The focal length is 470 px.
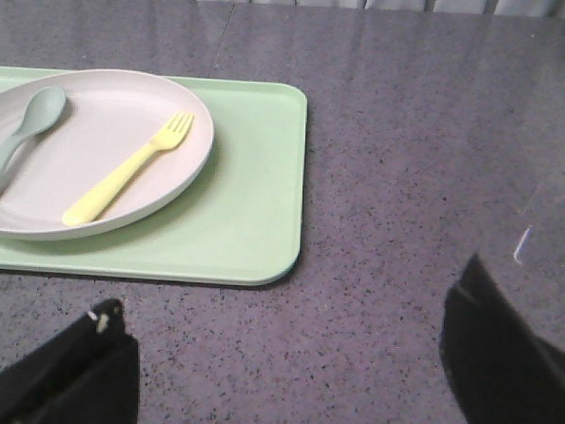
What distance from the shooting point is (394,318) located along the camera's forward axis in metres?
0.31

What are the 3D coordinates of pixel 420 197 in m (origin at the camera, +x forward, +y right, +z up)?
(0.398, 0.117, 0.013)

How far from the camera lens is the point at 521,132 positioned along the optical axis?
46.9 cm

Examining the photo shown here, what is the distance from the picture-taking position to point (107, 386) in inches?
3.98

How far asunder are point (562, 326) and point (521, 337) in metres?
0.27

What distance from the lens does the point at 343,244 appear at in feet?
1.18

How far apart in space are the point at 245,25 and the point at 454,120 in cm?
32.0

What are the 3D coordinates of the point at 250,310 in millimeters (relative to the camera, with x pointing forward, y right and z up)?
(316, -21, -66)

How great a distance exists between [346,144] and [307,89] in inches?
4.21

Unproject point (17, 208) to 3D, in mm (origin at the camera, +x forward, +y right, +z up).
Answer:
(369, -209, 3)

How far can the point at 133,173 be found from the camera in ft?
1.31

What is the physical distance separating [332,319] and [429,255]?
9.6 cm

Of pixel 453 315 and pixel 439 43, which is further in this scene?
pixel 439 43

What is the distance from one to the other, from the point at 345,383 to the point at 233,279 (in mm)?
98

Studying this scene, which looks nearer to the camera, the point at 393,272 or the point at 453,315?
the point at 453,315

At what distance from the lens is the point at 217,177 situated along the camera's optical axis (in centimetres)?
40.6

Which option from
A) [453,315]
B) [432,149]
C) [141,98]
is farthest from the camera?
[141,98]

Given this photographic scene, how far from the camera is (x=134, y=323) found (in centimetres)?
30.7

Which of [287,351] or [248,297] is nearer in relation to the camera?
[287,351]

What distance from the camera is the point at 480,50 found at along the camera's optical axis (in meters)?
0.59

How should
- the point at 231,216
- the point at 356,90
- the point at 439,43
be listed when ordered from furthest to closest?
the point at 439,43 > the point at 356,90 > the point at 231,216

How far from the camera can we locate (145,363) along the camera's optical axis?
0.944 ft

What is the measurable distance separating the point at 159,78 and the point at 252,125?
0.11 metres
